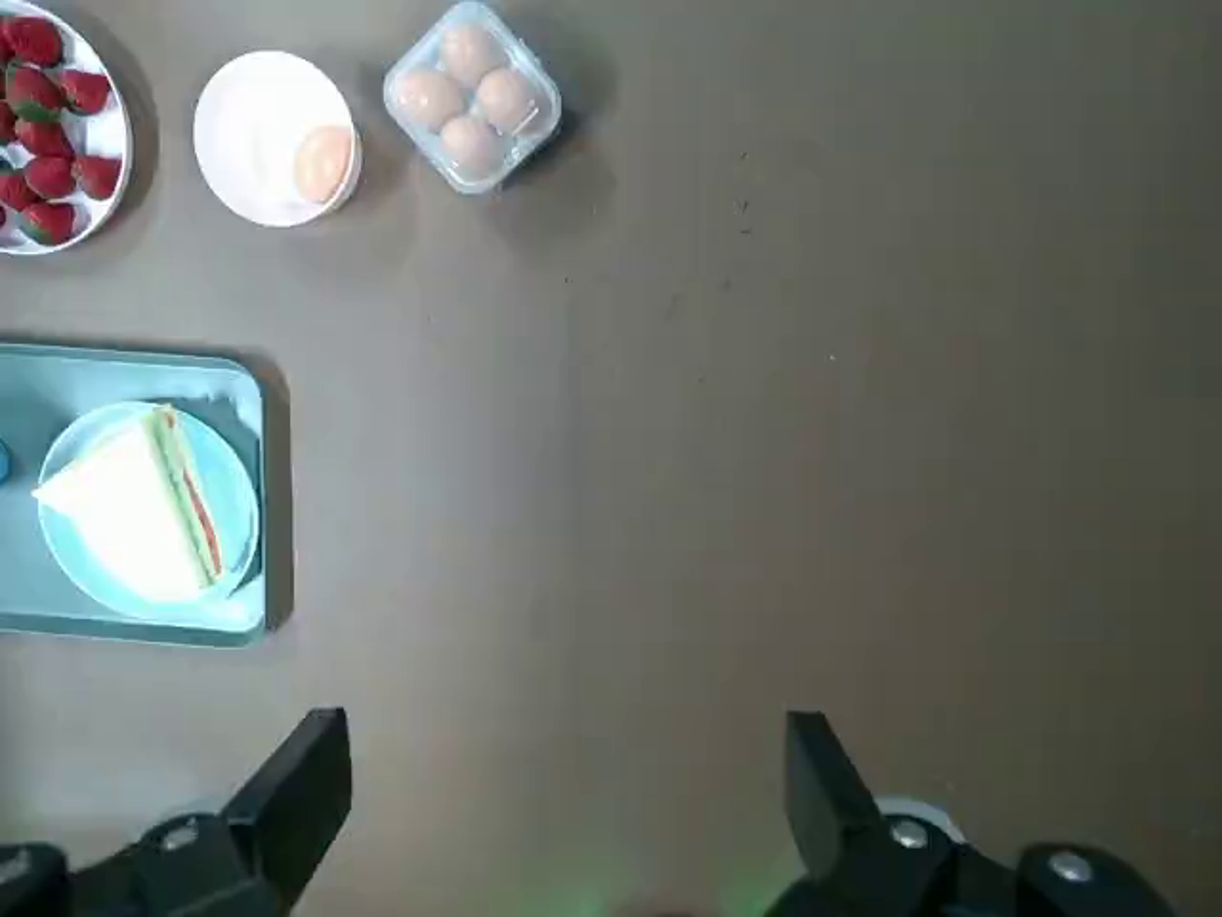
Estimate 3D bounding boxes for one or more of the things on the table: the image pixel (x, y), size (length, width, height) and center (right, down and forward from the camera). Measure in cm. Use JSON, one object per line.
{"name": "white plate", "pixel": [252, 115], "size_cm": [11.7, 11.7, 3.2], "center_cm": [-24.8, -23.6, 55.4]}

